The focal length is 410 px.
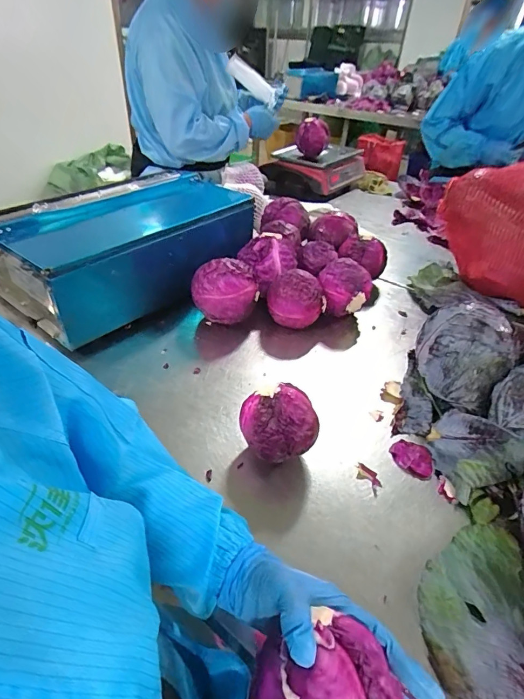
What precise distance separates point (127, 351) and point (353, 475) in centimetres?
45.1

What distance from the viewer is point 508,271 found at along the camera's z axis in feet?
2.799

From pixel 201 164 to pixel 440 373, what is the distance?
103.4 centimetres

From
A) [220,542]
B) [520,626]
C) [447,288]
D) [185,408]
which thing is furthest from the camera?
[447,288]

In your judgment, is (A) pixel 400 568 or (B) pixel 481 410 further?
(B) pixel 481 410

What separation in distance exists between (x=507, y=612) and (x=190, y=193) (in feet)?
3.105

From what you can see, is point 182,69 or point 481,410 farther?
point 182,69

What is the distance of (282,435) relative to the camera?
506 mm

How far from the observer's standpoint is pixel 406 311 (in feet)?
2.970

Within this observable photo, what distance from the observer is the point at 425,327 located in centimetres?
66.7

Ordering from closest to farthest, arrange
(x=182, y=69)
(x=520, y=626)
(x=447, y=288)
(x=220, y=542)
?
(x=220, y=542) < (x=520, y=626) < (x=447, y=288) < (x=182, y=69)

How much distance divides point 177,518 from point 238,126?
1.291 meters

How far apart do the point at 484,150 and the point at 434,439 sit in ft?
3.810

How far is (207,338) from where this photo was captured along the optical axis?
804mm

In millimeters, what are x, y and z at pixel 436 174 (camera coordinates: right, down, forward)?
(616, -616, 1545)

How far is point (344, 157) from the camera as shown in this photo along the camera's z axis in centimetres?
144.7

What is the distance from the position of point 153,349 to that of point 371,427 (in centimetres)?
41.2

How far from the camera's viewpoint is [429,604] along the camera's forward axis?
41.4cm

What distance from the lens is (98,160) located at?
7.997 ft

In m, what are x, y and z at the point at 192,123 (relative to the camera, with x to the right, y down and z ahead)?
(-0.206, -0.658, 1.238)

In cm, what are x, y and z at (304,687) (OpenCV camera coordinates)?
(2.7, 21.8, 24.6)

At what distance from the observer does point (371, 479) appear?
0.541 meters

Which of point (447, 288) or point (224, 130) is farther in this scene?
point (224, 130)
